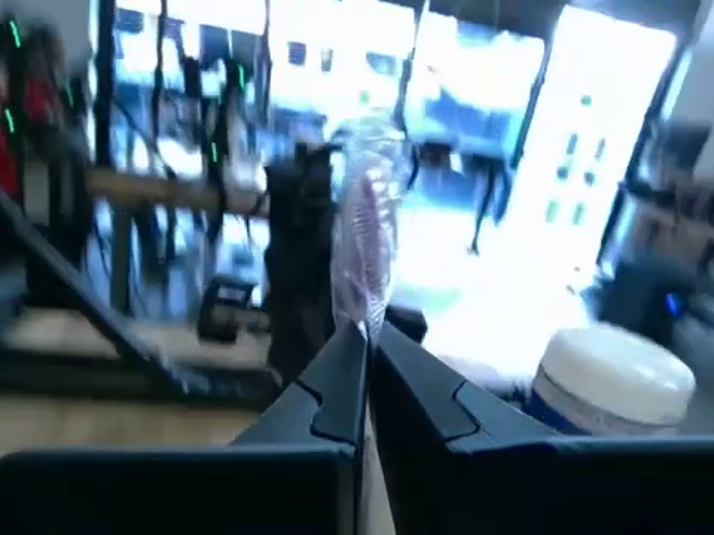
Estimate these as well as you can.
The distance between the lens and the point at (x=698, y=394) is 265.8 cm.
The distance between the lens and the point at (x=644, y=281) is 302.9 cm.
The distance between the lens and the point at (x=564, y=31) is 388.0 cm.
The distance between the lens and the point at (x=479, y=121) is 409.3 cm.
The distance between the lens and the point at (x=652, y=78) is 401.9 cm.
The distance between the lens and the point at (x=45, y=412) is 47.5 cm.
